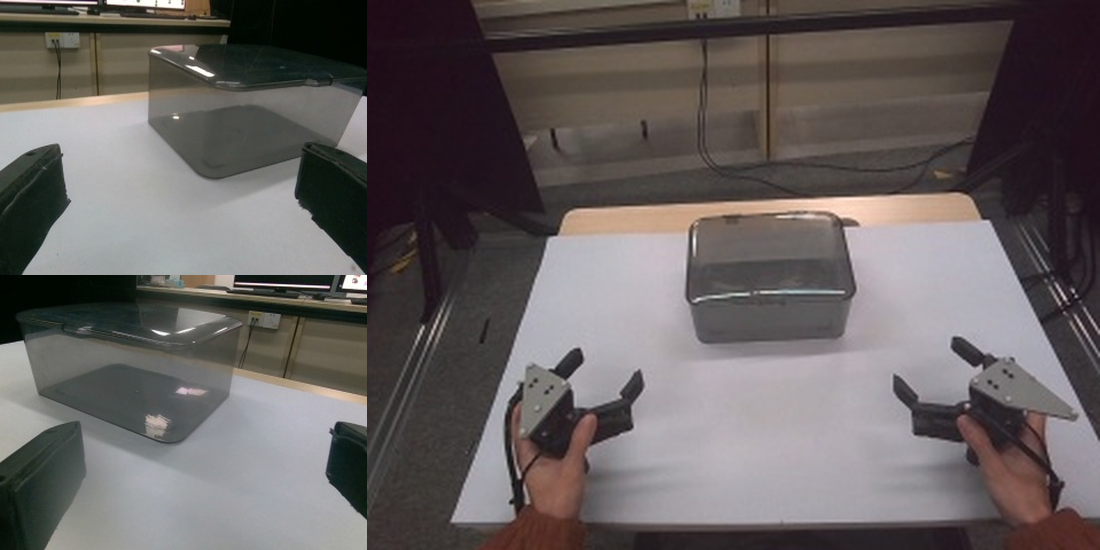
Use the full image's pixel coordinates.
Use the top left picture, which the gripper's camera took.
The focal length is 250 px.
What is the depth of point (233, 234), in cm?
19.7
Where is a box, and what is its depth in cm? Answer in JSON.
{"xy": [249, 108], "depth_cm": 22.5}
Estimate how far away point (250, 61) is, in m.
0.280
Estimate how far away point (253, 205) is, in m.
0.227
